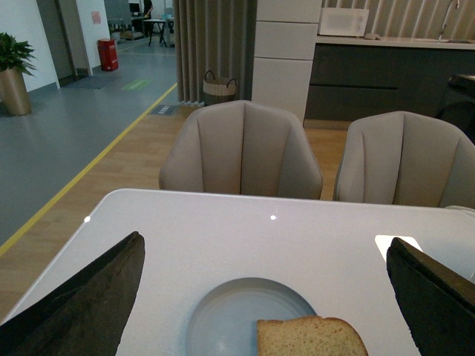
If I want the fingers aimed exactly at the bread at (312, 337), how do I shift them without going forward? Tell me briefly. It may not be in the frame, in which case answer 'absent'. Answer: Shift it 9.2 centimeters right and 30.6 centimeters down.
How far does the arm still need to advance before the fingertips are even with the plate? Tell me briefly. It may not be in the frame, in which case answer 'absent'. Answer: About 21.2 centimeters along the axis.
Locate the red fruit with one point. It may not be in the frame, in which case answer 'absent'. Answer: absent
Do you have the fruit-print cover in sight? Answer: no
